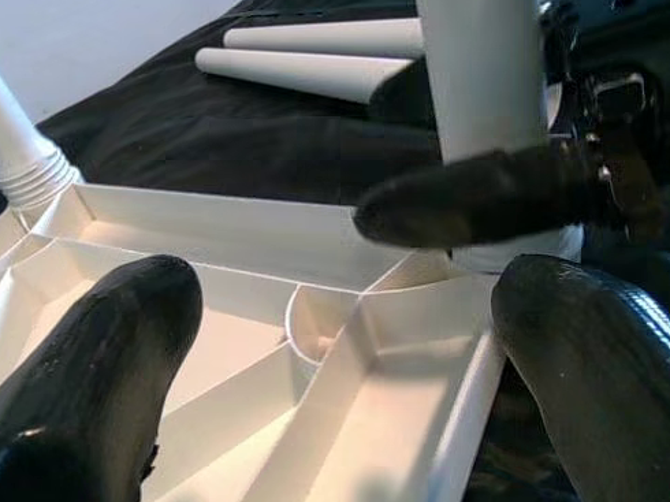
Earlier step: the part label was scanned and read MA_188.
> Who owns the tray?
I can't tell from the photo who owns it.
> If you measured straight from the point at x=317, y=315 to the spot at x=327, y=385 with a ruler, what would you get in mm? No need to be exact. Digits only.
35
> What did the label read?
The scanned label read MA_188.
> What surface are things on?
A black, fabric-like covering
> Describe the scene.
A white tray divided into compartments sits on a black covering, with white posts rising at its corners and two more white rods lying behind it. Black robotic fingers reach in from the sides of the view, and a pale area shows at the upper left.
